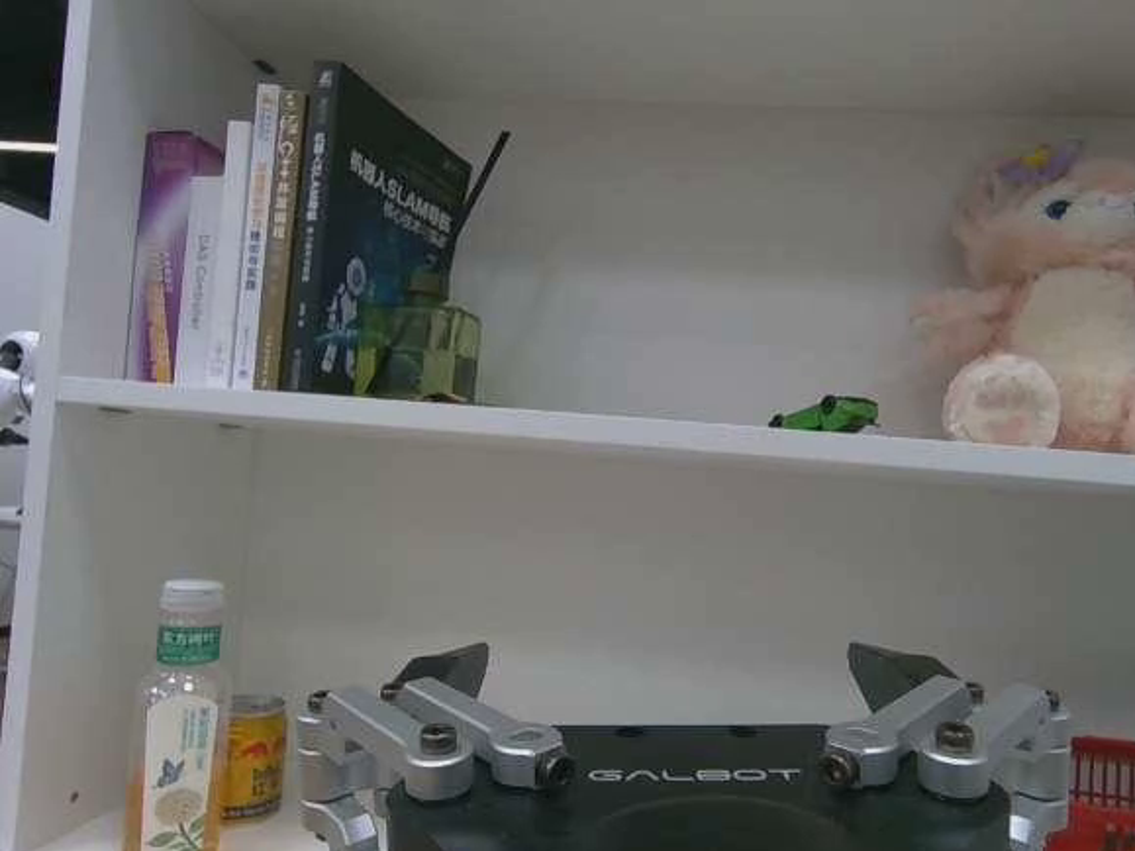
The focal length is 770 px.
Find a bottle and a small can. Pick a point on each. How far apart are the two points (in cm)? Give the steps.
Bottle: at (175, 726), depth ~ 53.5 cm
Small can: at (253, 753), depth ~ 62.2 cm
Gap in the image plane ~ 5.2 cm
Depth gap = 62.2 - 53.5 = 8.7 cm
Distance = sqrt(gap in the image plane**2 + depth gap**2) = sqrt(5.2**2 + 8.7**2) = 10.1 cm
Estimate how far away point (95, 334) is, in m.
0.570
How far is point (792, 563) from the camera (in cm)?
70.9
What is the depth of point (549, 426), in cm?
49.6
